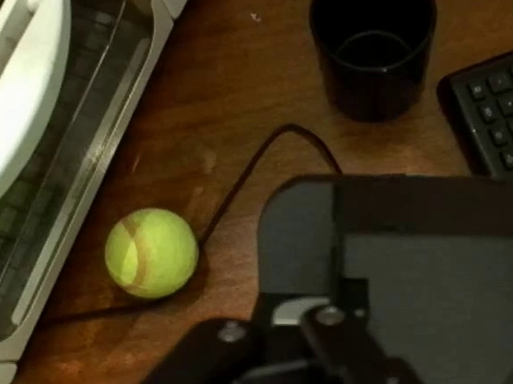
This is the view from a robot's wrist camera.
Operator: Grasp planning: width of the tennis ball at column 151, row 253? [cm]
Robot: Roughly 6.3cm.
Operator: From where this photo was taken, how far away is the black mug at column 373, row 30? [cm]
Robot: About 50.0cm from the camera.
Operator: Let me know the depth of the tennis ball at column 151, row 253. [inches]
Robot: It's about 17.1in away.
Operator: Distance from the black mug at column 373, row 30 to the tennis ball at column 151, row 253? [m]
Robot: I get 0.238m.
